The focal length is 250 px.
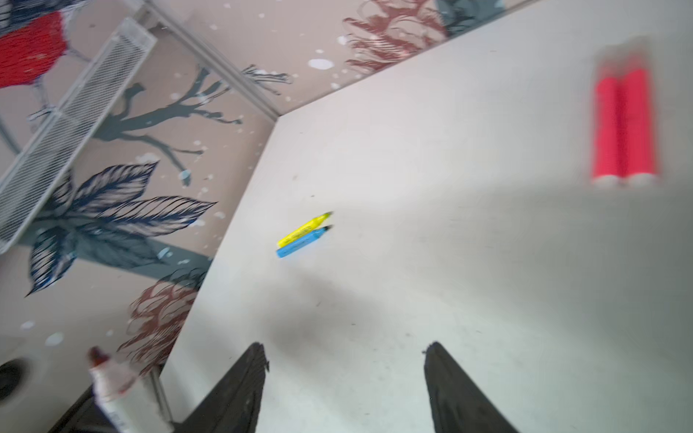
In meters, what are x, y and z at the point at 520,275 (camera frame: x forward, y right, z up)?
(0.211, 0.148, -0.046)

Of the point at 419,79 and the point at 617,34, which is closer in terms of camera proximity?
the point at 617,34

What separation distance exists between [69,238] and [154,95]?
34.7cm

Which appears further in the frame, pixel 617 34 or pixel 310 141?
pixel 310 141

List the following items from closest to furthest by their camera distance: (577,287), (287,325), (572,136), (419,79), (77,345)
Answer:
(577,287) < (572,136) < (287,325) < (419,79) < (77,345)

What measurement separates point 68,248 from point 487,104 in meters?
0.804

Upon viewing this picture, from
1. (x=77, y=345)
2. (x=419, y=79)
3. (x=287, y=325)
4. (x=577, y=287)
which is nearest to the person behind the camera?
(x=577, y=287)

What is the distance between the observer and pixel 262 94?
749 mm

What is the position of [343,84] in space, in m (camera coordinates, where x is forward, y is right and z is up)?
(0.603, -0.006, 0.305)

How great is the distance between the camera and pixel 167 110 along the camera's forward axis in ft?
2.028

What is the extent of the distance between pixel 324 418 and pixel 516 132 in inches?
13.98

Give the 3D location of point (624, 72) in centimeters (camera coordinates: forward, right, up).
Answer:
(21.2, 24.0, 11.7)

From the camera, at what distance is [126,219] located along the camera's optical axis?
578 mm

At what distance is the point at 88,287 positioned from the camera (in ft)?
1.769

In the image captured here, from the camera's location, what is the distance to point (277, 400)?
32.7cm

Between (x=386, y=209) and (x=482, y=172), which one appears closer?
(x=482, y=172)

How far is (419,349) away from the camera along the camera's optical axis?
24.0 cm

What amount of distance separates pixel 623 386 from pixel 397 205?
22.9cm

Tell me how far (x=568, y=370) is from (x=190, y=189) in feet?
2.532

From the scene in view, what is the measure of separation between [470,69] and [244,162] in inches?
25.30

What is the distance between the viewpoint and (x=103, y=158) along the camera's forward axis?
0.544 metres

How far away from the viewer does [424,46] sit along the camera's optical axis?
0.454m

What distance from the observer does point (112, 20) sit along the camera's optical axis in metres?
0.540
